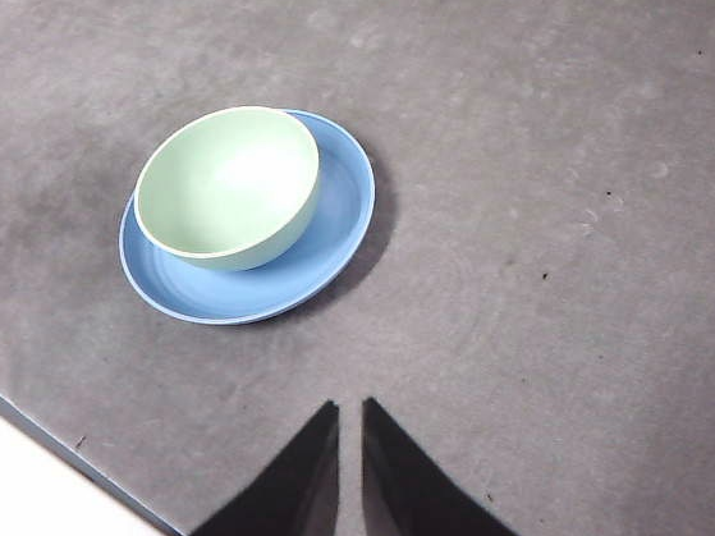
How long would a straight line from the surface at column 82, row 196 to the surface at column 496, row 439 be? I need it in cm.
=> roughly 39.8 cm
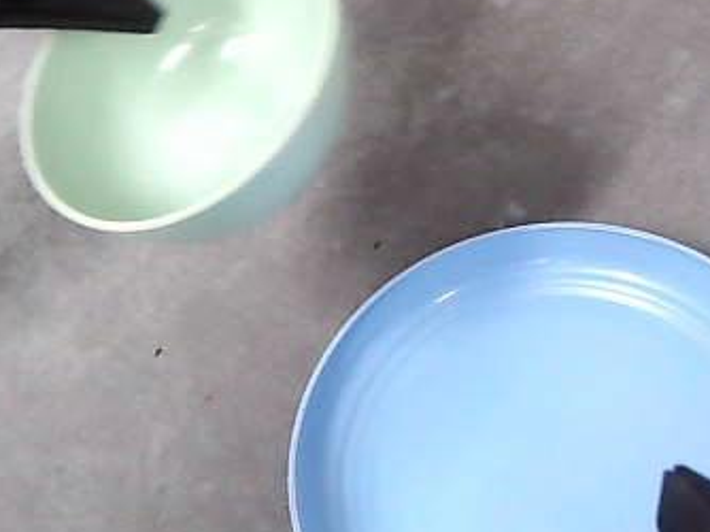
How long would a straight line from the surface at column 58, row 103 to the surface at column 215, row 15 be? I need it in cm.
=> roughly 7.7 cm
